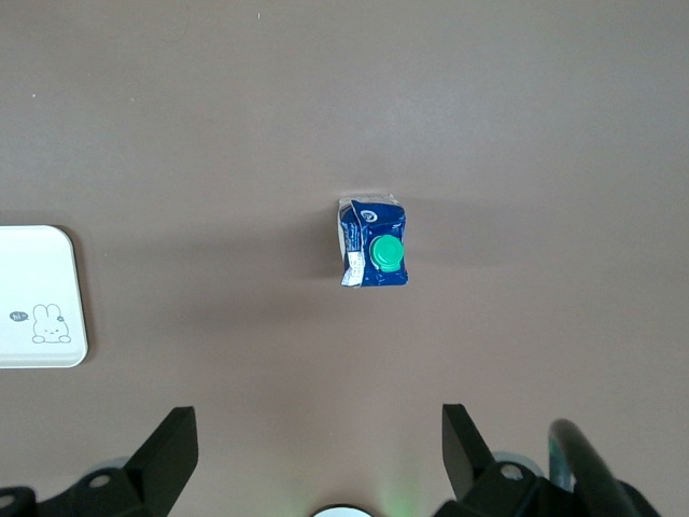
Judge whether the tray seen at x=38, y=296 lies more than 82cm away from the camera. No
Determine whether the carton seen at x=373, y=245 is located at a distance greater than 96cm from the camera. No
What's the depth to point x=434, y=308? 61.7cm
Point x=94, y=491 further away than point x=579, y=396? No
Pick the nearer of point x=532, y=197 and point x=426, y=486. Point x=532, y=197
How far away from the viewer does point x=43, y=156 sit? 58.0cm
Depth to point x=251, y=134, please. 56.9cm
